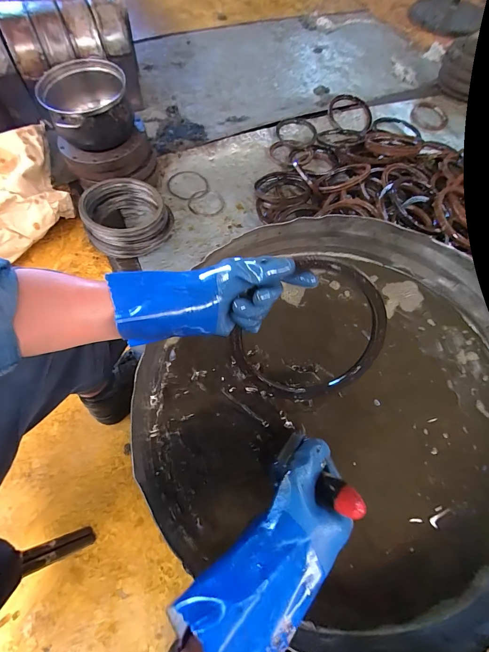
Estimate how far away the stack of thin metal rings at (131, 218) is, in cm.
91.3
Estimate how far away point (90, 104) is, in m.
0.841
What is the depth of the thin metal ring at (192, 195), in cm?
107.6
